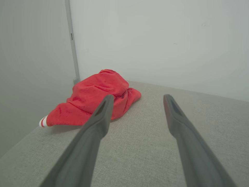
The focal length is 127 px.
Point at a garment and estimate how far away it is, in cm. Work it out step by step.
Location: (94, 101)
Edges: (48, 126), (128, 84)
Apparent span = sqrt((128 - 48)**2 + (126 - 84)**2) = 90 px
Actual span ~ 21.2 cm
Depth = focal length * actual span / apparent span = 127 * 21.2 / 90 = 29.9 cm
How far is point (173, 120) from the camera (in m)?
0.080
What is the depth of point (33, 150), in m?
0.243
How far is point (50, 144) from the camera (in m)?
0.255
